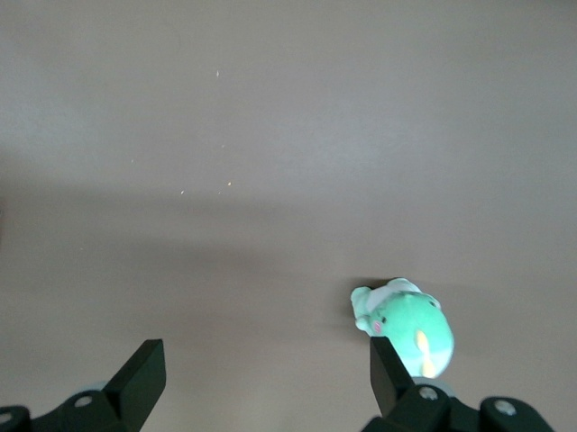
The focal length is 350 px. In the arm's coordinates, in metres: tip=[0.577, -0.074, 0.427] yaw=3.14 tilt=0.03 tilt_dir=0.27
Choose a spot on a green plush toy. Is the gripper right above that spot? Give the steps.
Green plush toy: pixel (393, 310)
Spot straight below the gripper: (289, 220)
Offset right in the picture ≈ 0.138 m
Offset up in the picture ≈ -0.102 m
Picture right, in the arm's axes = (cos(yaw), sin(yaw)) = (cos(3.14), sin(3.14)) = (-1.000, 0.002)
Picture up, in the arm's axes = (-sin(yaw), cos(yaw)) = (-0.002, -1.000)
Move = offset right × picture right + offset up × picture up = 0.138 × (-1.000, 0.002) + (-0.102) × (-0.002, -1.000) = (-0.138, 0.102) m
New position = tip + move = (0.577, -0.074) + (-0.138, 0.102) = (0.439, 0.028) m
Distance to move = √((-0.138)² + 0.102²) = 0.172 m
Lined up (within 0.02 m)? 0.172 ≥ 0.02, so no
